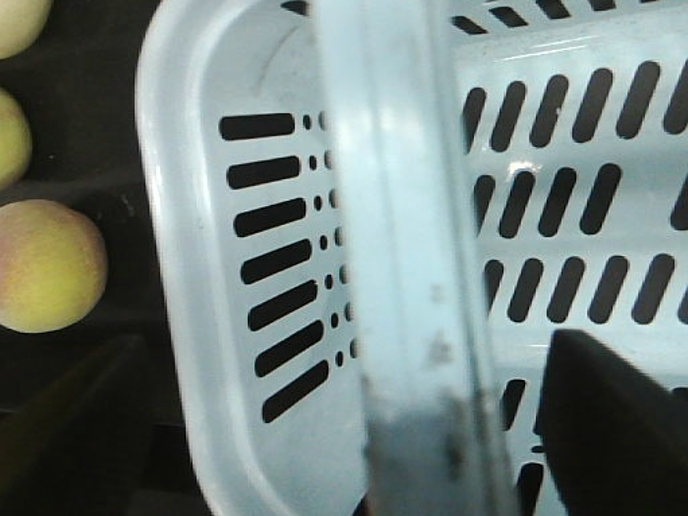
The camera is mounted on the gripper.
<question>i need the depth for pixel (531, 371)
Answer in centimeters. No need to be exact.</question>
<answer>27 centimeters</answer>
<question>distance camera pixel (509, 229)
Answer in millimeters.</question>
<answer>307 millimeters</answer>
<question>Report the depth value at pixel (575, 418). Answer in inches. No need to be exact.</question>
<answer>4 inches</answer>
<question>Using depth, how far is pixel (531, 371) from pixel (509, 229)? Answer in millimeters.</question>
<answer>68 millimeters</answer>
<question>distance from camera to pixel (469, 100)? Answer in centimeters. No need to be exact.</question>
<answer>30 centimeters</answer>
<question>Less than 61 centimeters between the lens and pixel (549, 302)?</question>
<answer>Yes</answer>
